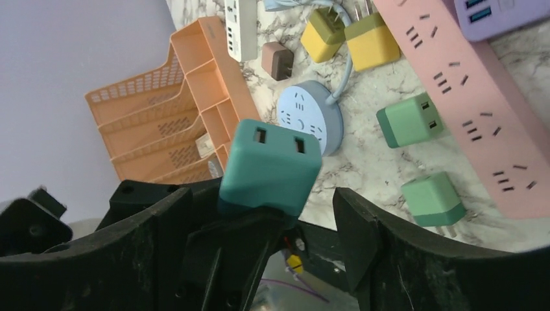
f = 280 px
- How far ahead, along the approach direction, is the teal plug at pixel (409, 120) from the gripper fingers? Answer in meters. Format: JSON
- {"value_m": 0.101}
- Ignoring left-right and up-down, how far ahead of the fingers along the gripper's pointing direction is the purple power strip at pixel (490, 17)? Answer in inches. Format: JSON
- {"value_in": 3.7}
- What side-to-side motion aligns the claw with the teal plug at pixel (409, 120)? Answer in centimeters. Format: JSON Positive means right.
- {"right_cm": 12.6}
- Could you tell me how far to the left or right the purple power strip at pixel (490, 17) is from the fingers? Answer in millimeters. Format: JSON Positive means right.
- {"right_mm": 141}
